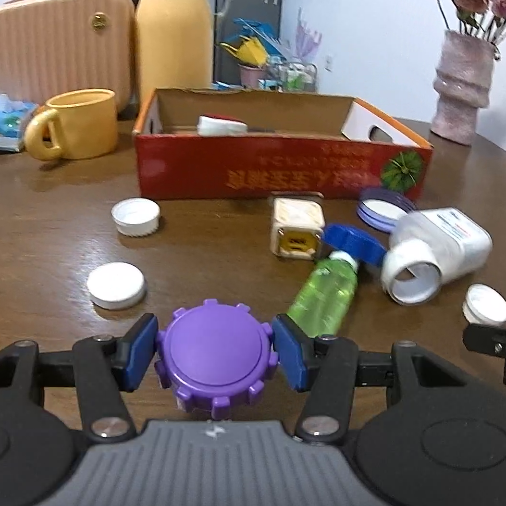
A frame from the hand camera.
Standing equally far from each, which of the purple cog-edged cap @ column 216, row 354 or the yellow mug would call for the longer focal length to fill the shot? the purple cog-edged cap
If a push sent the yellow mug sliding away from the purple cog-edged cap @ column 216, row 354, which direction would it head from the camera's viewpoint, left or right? left
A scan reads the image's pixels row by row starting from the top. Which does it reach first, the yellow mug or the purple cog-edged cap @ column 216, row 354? the yellow mug
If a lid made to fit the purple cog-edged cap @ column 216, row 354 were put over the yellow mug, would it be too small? yes
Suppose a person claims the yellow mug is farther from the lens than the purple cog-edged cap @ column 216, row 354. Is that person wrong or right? right
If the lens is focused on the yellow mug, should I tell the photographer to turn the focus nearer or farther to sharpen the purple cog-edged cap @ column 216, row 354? nearer
